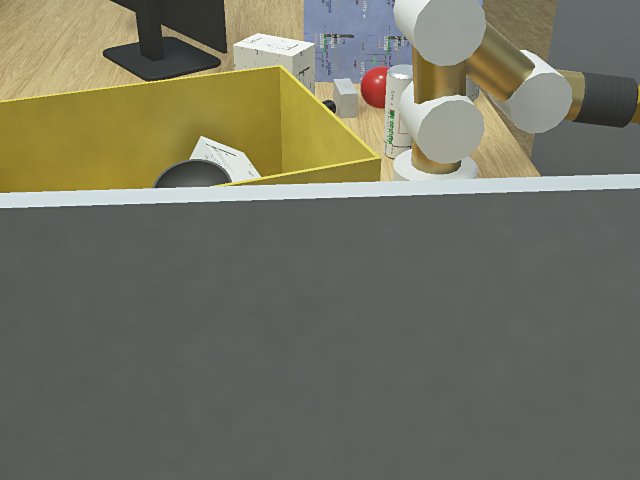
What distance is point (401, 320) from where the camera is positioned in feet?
1.74

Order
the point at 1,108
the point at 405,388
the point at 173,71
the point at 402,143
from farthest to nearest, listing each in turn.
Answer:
the point at 173,71 > the point at 402,143 > the point at 1,108 > the point at 405,388

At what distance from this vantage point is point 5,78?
4.642 feet

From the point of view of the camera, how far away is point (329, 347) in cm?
54.0

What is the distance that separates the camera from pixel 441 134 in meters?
0.96

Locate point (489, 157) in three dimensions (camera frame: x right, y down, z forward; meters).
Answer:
(0.258, -0.126, 1.131)

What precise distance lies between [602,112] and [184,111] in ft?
1.89

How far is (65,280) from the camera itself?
1.618 ft

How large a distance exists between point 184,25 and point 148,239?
99.0 cm

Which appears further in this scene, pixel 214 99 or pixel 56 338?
pixel 214 99

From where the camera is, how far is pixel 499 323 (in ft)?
1.77

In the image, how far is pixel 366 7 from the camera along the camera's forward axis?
1322mm

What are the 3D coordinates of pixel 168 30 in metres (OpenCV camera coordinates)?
(-0.343, -0.475, 1.681)

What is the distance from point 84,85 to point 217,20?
29.8 cm

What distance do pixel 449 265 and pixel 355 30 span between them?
92.7 cm

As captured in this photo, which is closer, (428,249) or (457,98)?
(428,249)

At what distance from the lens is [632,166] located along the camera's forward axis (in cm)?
249.1
